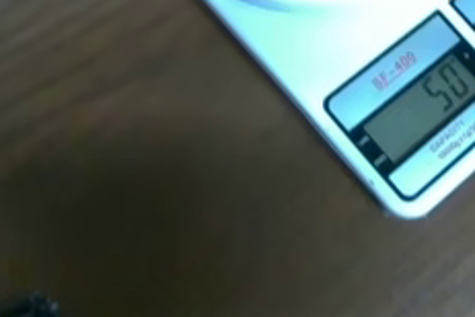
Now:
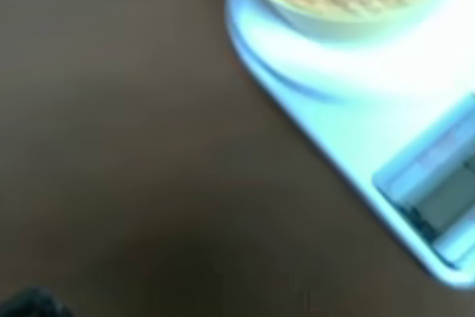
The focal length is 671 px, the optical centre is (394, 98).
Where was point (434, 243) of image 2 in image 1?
[390, 174]
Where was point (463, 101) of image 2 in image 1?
[426, 18]
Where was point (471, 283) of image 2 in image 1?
[427, 215]
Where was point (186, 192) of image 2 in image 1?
[104, 110]
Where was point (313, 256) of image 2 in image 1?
[251, 184]
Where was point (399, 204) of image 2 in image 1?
[353, 131]
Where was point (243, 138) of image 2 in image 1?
[171, 50]
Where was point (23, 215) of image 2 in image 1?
out of view
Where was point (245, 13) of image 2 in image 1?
out of view
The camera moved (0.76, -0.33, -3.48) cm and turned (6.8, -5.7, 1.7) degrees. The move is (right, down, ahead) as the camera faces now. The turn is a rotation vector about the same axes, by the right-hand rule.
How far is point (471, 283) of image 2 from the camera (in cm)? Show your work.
Match in image 1: (427, 215)
Lens distortion: small
Without the rotation = (427, 215) rotated by (-6.8, 5.7, -1.7) degrees = (501, 299)
Parallax in x = 501 − 471 = 30 px
Pixels from centre = 501 − 394 = 107 px
Depth = (focal length × move right − pixels from centre × move ahead) ÷ parallax = (671 × 0.76 − 107 × (-3.48)) ÷ 30 = (509.96 − (-372.36)) ÷ 30 = 882.32 ÷ 30 = 29.4 cm
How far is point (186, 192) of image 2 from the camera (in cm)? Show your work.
Match in image 1: (104, 110)
Lens distortion: small
Without the rotation = (104, 110) rotated by (-6.8, 5.7, -1.7) degrees = (179, 196)
Parallax in x = 179 − 186 = -7 px, too small to triangulate
Estimated depth ≈ 33.3 cm
